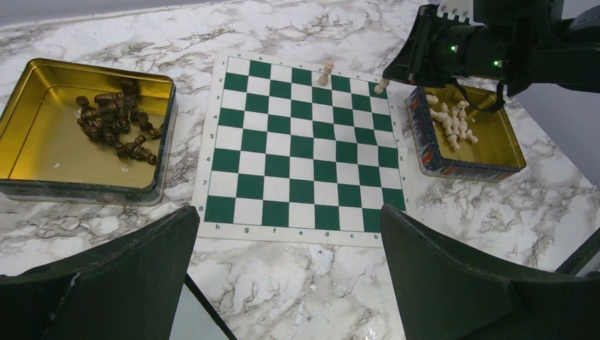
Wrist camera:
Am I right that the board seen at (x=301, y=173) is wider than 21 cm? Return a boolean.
true

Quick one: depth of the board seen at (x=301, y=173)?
45.9 cm

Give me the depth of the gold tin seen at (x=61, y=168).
37.7 cm

